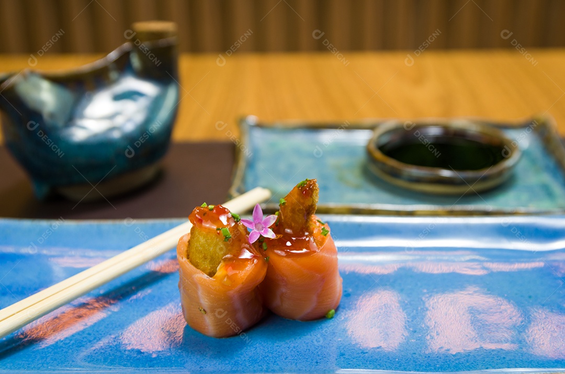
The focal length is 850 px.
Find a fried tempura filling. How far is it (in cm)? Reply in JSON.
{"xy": [213, 237], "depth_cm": 32.8}
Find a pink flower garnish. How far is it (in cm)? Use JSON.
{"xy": [259, 225], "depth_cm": 33.4}
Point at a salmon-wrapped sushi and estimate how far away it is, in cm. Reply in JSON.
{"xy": [301, 259], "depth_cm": 34.0}
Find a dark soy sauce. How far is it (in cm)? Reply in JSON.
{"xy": [444, 153], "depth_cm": 49.3}
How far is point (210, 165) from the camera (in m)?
0.516
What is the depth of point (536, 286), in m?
0.366
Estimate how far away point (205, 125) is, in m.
0.582
